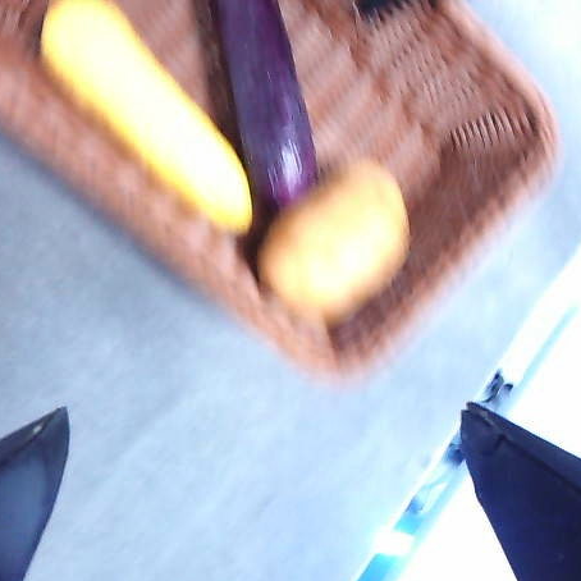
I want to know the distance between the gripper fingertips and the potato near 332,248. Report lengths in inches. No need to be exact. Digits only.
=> 7
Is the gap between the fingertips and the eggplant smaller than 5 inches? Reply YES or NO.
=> NO
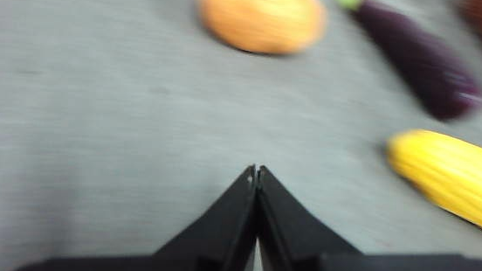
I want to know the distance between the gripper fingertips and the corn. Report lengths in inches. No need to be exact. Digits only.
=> 6
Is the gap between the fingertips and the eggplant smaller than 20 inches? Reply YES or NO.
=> YES
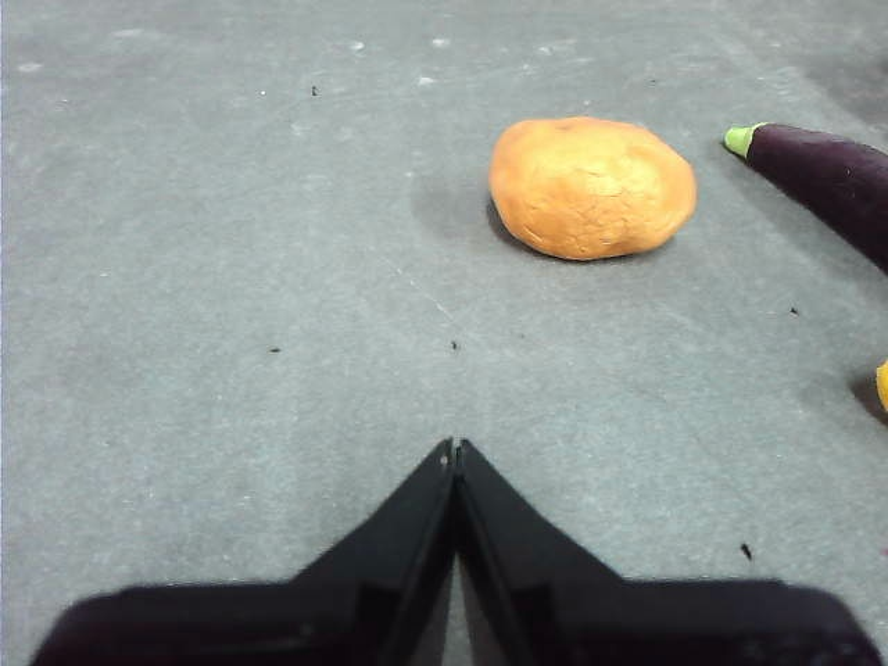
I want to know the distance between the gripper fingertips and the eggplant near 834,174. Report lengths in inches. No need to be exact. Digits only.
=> 11
